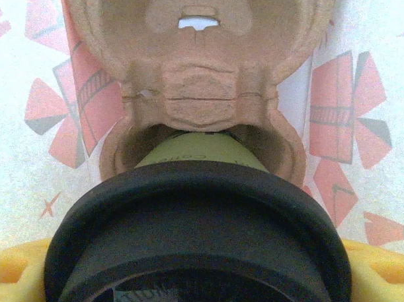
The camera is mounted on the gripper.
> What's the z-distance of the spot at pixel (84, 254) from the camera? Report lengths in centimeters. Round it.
6 cm
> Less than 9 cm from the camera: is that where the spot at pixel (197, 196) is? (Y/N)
Y
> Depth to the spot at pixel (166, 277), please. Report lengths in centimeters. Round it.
6 cm
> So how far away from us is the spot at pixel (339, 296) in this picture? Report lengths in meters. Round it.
0.06 m
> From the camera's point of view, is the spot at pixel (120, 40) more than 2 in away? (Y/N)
Y
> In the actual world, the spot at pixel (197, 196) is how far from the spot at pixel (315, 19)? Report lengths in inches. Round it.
4 in
